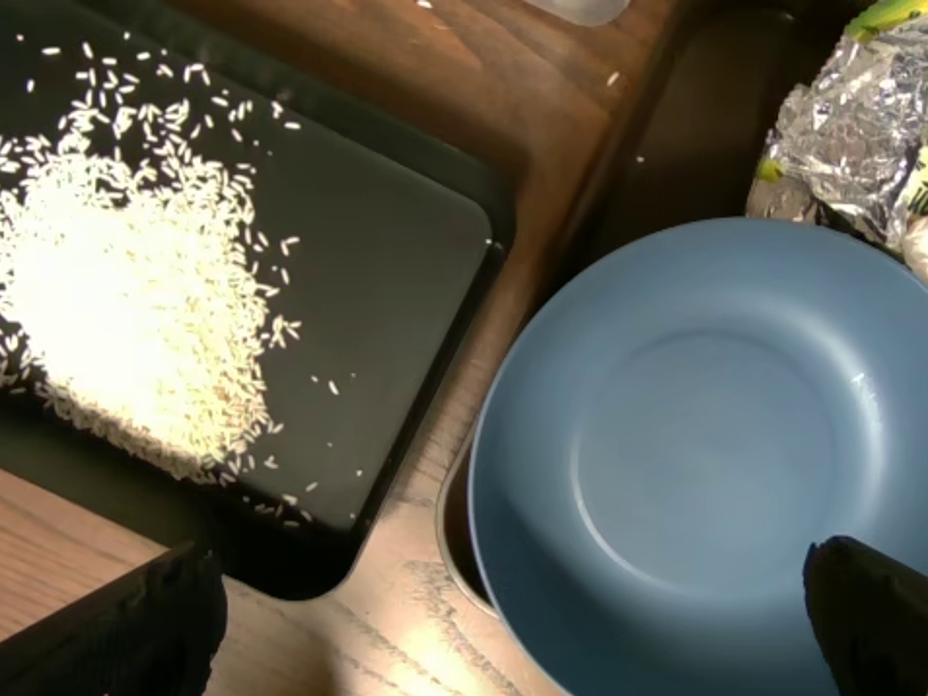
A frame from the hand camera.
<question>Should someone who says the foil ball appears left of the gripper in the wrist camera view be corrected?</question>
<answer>yes</answer>
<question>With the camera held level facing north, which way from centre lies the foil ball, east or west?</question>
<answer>east</answer>
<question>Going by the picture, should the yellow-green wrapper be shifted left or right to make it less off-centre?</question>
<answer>left</answer>
